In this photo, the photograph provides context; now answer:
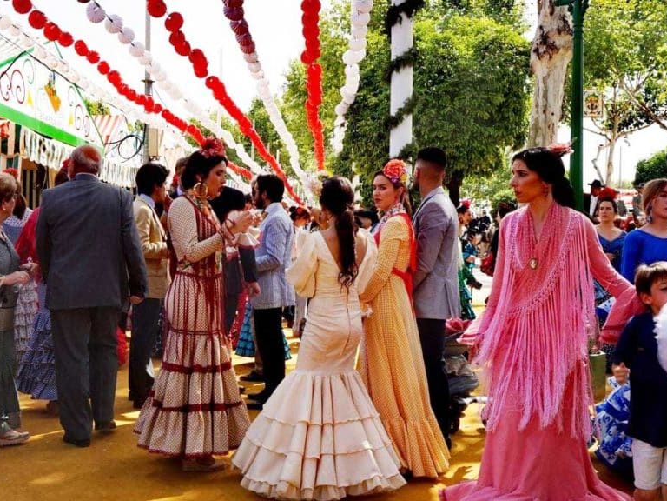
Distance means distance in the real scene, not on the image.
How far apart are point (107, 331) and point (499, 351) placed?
2.80 m

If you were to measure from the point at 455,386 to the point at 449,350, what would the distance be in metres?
0.29

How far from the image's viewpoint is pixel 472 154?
94.0 ft

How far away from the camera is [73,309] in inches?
223

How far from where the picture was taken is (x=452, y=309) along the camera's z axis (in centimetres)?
543

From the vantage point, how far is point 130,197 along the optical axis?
5885 millimetres

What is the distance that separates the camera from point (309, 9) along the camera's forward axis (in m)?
6.15

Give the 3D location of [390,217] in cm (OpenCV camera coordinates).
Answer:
(34, -20, 528)

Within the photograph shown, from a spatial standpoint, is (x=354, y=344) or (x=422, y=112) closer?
(x=354, y=344)

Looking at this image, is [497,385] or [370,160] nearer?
[497,385]

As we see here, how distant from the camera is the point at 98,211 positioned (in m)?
5.71

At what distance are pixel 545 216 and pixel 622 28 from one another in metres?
29.1

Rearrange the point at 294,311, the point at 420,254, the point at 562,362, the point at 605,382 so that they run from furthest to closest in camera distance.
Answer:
the point at 294,311 → the point at 605,382 → the point at 420,254 → the point at 562,362

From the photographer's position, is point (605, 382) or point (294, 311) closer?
point (605, 382)

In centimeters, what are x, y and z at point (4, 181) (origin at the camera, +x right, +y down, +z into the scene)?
(-212, -44, 555)

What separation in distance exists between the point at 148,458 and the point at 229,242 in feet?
4.97

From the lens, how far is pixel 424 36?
93.9 feet

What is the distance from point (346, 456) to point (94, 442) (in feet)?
6.97

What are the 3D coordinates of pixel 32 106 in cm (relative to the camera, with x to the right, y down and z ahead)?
(-448, -214, 1285)

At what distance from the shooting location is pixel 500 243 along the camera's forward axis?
4558mm

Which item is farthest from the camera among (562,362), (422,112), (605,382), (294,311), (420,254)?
(422,112)

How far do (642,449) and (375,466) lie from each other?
4.48 feet

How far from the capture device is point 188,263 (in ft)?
17.3
